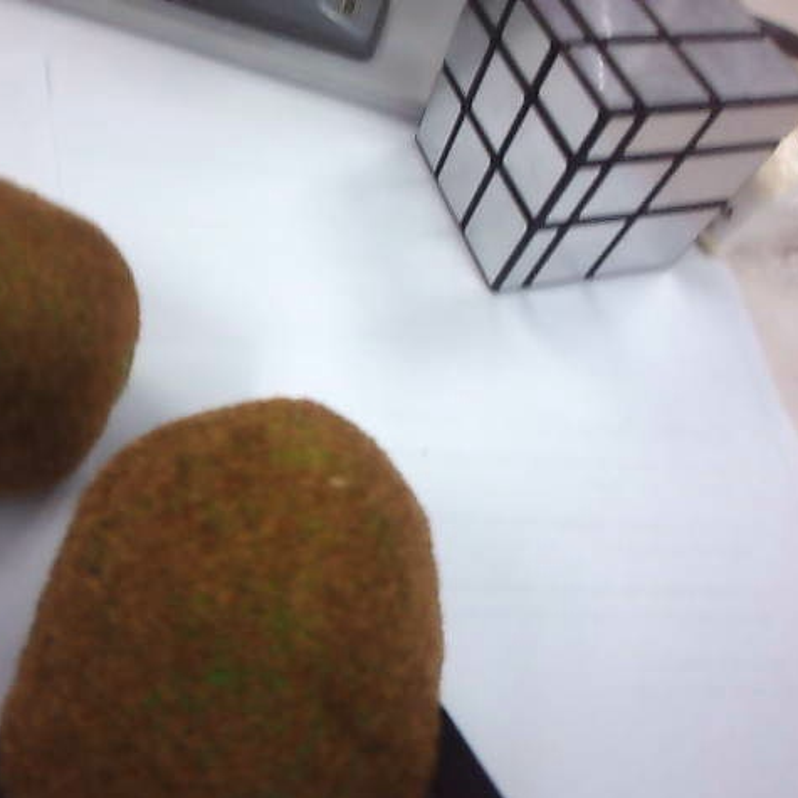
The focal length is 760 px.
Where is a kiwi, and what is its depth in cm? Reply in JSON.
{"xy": [231, 624], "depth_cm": 7.5}
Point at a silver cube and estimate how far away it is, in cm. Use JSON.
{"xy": [607, 141], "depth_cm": 15.4}
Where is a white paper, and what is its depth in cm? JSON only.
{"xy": [565, 538], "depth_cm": 16.3}
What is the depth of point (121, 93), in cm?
20.8
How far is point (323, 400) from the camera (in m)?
0.170
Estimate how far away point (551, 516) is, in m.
0.165
